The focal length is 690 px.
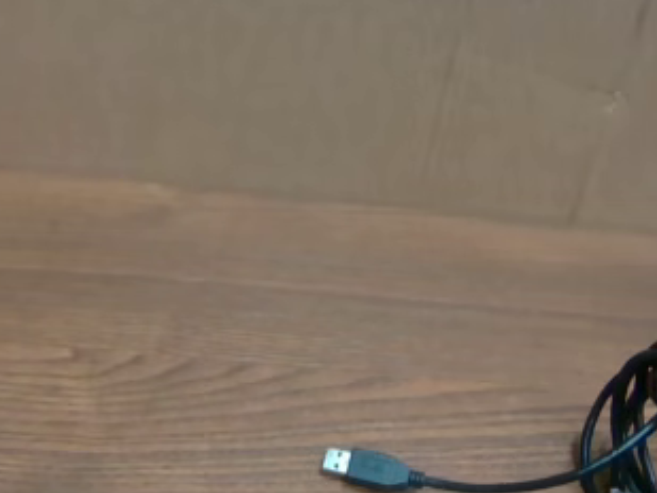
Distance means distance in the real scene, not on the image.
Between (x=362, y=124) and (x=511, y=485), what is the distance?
0.36m

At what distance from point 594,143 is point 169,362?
0.43 metres

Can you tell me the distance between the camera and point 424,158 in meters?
0.62

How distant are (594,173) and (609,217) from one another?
0.166 ft

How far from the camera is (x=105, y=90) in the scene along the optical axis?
57.2cm

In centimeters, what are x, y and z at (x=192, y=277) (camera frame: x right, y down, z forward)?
(-9.5, 2.2, 47.6)

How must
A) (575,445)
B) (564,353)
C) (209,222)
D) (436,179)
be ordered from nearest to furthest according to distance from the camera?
(575,445), (564,353), (209,222), (436,179)

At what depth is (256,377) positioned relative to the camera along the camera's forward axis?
1.275 ft

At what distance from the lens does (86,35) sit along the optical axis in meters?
0.55

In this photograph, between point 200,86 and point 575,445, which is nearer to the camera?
point 575,445

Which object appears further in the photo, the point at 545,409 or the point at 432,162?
the point at 432,162

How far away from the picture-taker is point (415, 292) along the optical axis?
0.50 metres

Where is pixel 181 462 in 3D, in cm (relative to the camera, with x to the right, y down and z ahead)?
(-7.1, 10.4, 32.1)

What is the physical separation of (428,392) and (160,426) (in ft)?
0.51

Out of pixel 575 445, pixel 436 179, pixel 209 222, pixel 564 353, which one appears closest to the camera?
pixel 575 445

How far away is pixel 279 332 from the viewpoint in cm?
43.2

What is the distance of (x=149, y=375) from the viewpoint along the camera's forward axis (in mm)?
374

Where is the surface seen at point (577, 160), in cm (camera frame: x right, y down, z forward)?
(21.9, -7.5, 63.8)

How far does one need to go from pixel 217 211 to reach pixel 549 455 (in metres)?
0.33

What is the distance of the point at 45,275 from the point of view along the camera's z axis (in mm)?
451

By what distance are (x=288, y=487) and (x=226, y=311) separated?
0.15m

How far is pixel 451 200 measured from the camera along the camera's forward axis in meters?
0.65

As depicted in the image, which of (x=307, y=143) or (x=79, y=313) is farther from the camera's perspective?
(x=307, y=143)
